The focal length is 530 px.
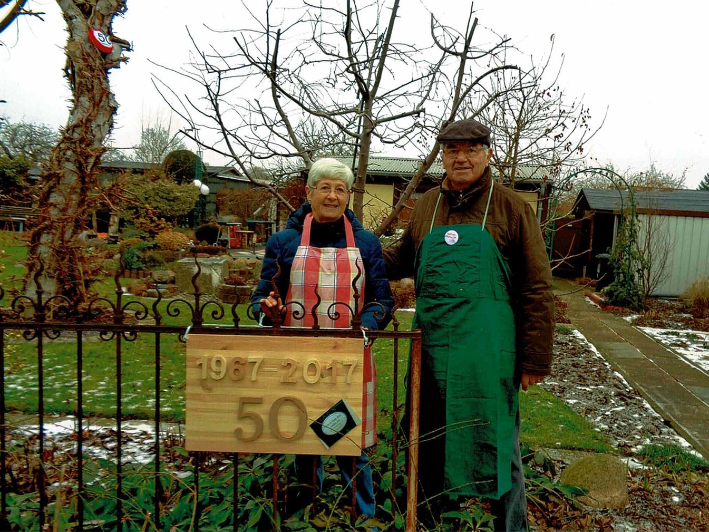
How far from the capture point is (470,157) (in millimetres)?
2348

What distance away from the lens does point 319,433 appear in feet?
6.78

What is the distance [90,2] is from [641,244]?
11677 millimetres

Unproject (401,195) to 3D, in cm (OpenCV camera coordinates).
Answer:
(31, -46, 348)

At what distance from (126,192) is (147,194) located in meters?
10.4

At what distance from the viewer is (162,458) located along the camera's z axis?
11.0 feet

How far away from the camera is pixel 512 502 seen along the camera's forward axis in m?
2.45

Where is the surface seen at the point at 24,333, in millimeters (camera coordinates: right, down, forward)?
(-1419, 290, 2273)

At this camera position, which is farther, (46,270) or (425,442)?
(46,270)

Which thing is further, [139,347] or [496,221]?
[139,347]

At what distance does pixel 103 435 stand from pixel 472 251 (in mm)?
2964

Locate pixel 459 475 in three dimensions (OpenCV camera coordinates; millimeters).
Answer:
(461, 919, 2338)

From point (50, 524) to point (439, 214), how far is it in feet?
7.49

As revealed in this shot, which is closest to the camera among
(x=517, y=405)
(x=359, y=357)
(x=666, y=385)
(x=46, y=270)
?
(x=359, y=357)

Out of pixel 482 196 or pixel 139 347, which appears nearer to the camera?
pixel 482 196

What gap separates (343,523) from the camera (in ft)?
7.78

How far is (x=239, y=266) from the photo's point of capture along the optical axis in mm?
12446

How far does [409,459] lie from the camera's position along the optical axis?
2262mm

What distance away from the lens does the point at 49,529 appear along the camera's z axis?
7.88 ft

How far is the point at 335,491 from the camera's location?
8.60ft

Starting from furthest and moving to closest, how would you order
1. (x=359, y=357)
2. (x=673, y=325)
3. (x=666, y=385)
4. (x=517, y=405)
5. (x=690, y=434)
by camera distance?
(x=673, y=325) > (x=666, y=385) > (x=690, y=434) > (x=517, y=405) > (x=359, y=357)

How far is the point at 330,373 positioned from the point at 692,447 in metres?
3.49

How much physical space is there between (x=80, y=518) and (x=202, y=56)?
7.86 ft
